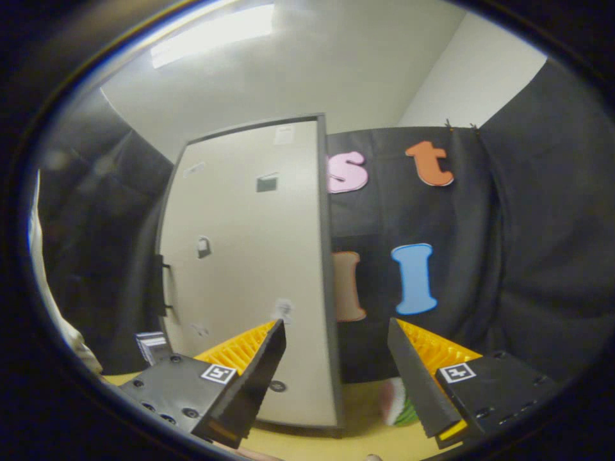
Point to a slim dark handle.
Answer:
(161, 285)

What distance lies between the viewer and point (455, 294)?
58.4cm

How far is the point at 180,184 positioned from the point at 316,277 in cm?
37.2

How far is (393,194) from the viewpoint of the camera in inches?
30.30

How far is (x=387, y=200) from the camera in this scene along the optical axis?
0.774 metres

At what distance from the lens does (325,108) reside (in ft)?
5.094

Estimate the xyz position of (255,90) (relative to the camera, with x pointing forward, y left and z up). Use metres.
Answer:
(1.284, 0.482, 1.278)

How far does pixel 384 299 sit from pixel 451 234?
381mm

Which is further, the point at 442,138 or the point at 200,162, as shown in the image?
the point at 442,138

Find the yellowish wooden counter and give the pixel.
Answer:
(362, 442)

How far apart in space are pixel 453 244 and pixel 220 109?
202.5 cm

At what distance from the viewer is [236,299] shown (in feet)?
0.975

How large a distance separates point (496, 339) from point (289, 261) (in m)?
0.891

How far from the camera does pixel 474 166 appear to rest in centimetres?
63.1

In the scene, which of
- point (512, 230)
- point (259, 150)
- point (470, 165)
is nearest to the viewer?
point (259, 150)

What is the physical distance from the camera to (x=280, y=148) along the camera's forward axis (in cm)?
36.2

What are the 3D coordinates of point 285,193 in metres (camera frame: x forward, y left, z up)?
(0.331, 0.036, 0.068)

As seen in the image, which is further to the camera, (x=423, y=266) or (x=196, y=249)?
(x=423, y=266)

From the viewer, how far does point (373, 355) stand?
25.49 inches
